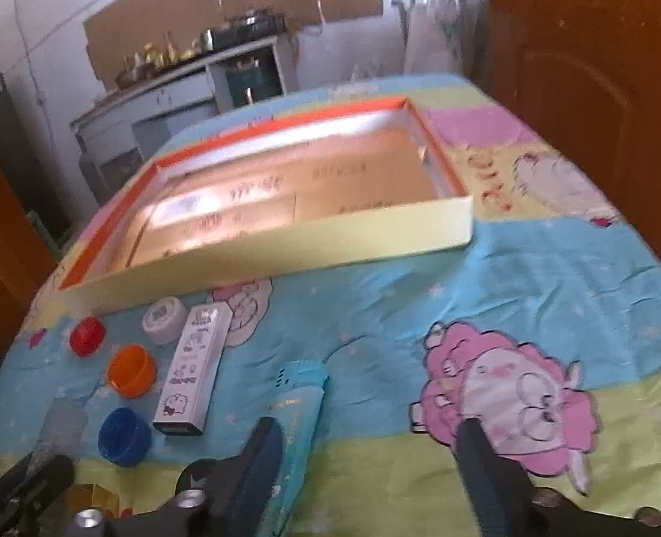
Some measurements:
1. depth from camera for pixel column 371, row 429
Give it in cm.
13.6
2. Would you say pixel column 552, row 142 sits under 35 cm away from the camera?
no
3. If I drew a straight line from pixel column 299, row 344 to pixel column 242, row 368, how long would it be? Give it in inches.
1.2
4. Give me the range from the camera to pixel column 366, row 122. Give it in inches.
14.8
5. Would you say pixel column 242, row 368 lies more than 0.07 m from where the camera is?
yes
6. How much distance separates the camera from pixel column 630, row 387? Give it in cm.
11.7
